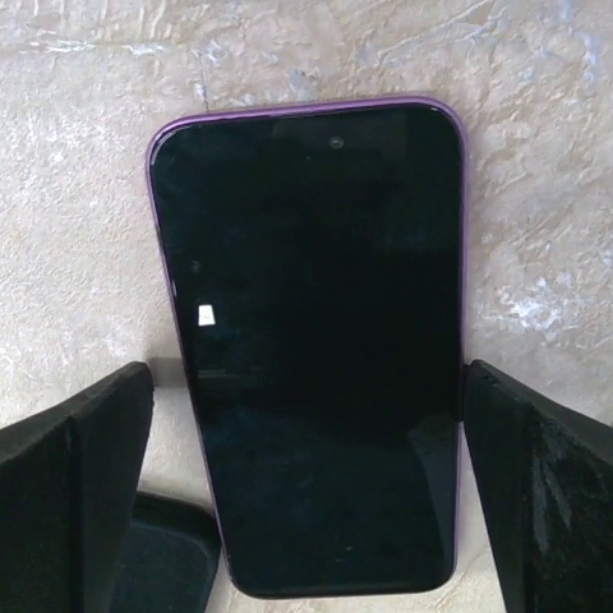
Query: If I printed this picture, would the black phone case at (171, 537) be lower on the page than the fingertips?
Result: Yes.
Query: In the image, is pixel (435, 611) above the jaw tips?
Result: No.
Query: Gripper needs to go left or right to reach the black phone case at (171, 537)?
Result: Confirmed: left.
